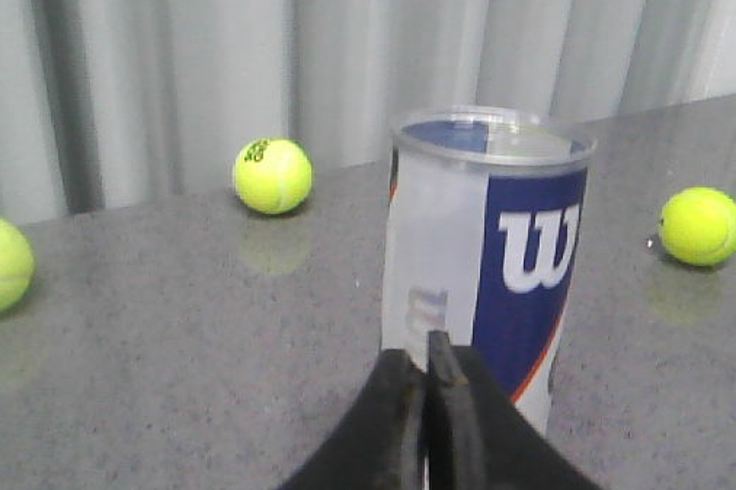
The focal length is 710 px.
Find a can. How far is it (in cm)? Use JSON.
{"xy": [488, 266], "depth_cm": 24.3}
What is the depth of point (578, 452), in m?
0.392
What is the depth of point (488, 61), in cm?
77.0
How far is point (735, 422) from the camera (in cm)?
43.2
